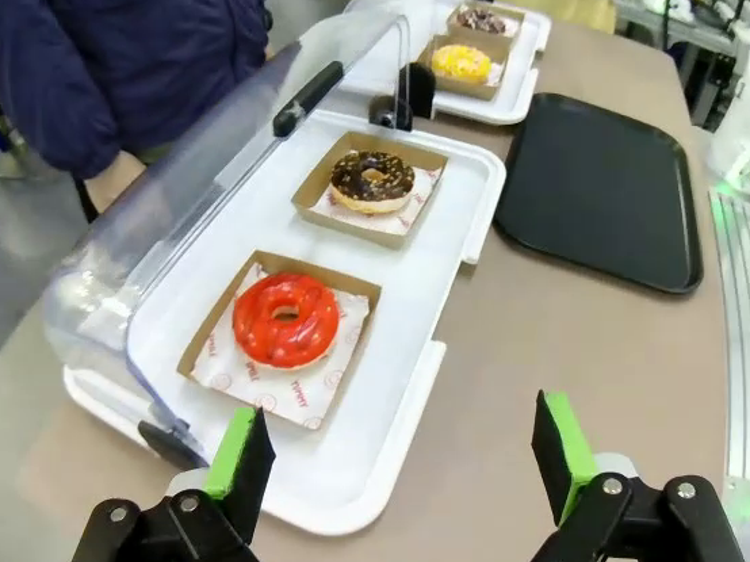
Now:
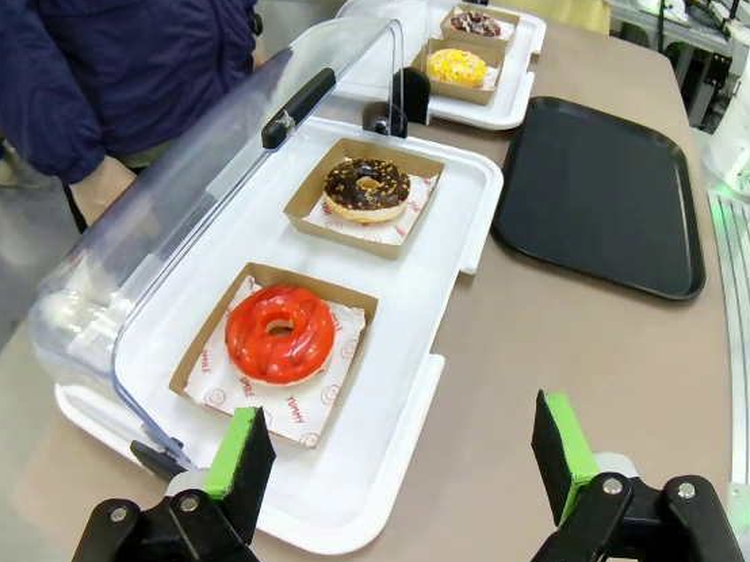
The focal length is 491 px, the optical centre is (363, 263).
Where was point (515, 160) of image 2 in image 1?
[517, 154]
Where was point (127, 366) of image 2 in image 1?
[138, 347]
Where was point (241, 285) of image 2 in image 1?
[249, 271]
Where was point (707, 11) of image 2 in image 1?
[712, 11]
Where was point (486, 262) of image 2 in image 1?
[488, 253]
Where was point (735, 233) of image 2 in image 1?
[735, 230]
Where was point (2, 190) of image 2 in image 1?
[7, 182]
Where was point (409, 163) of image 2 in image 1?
[414, 156]
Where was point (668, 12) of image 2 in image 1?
[673, 12]
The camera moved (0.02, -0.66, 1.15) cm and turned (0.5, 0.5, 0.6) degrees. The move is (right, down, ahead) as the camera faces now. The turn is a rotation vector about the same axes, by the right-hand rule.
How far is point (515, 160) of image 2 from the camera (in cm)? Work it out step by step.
Match in image 1: (517, 154)
Lens distortion: too large to triangulate
Depth by eye ≈ 60.1 cm
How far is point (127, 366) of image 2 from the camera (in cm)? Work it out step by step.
Match in image 1: (138, 347)
Lens distortion: too large to triangulate
Depth by eye ≈ 40.7 cm
